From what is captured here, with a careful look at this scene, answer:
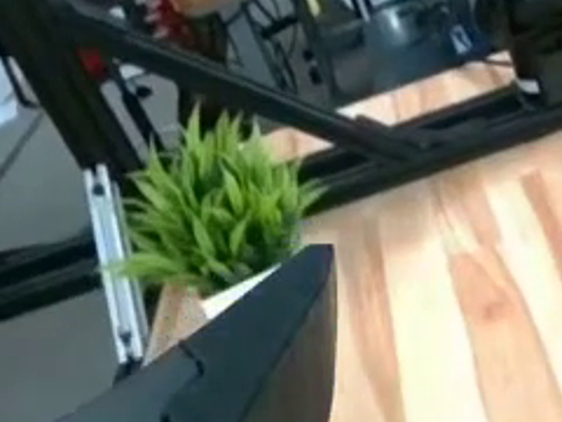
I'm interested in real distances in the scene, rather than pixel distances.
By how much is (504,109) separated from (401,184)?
0.370 ft

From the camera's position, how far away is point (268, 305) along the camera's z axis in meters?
0.09

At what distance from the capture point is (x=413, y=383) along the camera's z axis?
17.72 inches

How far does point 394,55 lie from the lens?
2490mm

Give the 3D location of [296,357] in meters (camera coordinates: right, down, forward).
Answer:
(0.002, 0.015, 0.079)

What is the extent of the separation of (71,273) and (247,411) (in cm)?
67.8

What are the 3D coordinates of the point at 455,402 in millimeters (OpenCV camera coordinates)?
(98, 107, 425)

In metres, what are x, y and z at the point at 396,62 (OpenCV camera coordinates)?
(0.380, -0.486, 2.440)

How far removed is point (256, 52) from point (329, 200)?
1.06 metres

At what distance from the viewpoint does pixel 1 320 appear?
726 millimetres

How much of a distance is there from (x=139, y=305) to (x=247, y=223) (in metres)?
0.18

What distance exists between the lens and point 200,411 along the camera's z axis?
0.213ft

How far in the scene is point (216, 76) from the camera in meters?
0.59

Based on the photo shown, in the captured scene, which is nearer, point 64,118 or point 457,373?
point 457,373

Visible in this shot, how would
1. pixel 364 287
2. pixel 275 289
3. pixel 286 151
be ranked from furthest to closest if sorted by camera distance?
pixel 286 151 > pixel 364 287 > pixel 275 289

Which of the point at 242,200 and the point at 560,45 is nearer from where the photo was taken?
the point at 242,200

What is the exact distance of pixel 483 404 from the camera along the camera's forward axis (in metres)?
0.41

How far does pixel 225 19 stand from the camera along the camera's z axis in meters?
1.61

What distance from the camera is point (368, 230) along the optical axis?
23.58 inches

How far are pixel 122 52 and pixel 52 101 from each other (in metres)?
0.07

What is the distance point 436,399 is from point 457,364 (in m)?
0.03

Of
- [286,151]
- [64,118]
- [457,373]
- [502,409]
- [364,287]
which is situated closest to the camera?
[502,409]

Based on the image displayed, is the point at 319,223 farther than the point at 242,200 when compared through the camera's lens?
Yes
